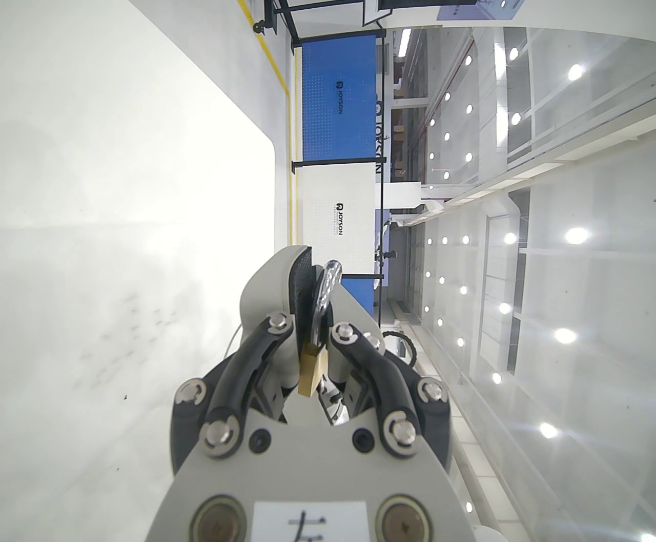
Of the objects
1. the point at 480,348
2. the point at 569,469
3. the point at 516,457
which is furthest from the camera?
the point at 480,348

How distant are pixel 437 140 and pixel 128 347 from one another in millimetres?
7514

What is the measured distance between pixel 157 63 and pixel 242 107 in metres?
1.910

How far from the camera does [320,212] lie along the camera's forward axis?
326.7 centimetres

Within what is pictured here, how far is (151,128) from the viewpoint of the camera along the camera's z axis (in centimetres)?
24.4

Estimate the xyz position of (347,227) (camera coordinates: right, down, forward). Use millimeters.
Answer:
(372, -574, 3213)

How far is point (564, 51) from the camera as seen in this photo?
3167 mm

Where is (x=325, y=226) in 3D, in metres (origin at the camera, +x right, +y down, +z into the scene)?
(0.092, -0.592, 3.277)

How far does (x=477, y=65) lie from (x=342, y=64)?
3.973 m

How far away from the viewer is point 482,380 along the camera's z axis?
4851 millimetres

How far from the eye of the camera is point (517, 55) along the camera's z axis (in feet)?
13.089

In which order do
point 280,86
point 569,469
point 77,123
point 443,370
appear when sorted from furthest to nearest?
point 443,370
point 569,469
point 280,86
point 77,123

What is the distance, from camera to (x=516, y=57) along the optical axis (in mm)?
4019

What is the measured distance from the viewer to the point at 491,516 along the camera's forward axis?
3.418 meters

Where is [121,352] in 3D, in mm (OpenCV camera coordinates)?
(-186, 77, 222)

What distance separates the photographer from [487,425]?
4.533 m

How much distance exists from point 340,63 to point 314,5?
30.25 inches

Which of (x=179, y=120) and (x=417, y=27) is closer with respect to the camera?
(x=179, y=120)

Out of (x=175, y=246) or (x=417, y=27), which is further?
(x=417, y=27)

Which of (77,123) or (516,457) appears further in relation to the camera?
(516,457)

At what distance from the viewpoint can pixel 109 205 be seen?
8.10 inches

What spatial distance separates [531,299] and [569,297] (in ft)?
1.928

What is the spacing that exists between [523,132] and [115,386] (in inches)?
234.35
